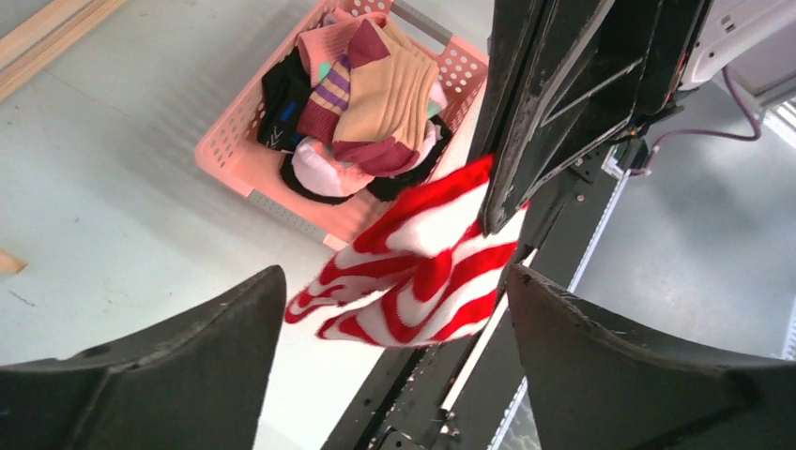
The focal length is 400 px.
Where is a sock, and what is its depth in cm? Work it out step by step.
Location: (285, 82)
Endpoints: (281, 150), (289, 54)
Size in the image = √((289 - 281)² + (150 - 54)²) = 96 px
Actual size ≈ 10.2 cm
Depth = focal length × actual size / size in the image = 400 × 10.2 / 96 = 42.5 cm
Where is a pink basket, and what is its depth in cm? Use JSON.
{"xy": [233, 157], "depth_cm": 44.2}
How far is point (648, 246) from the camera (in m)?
0.578
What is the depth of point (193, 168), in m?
0.443
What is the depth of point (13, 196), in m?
0.392
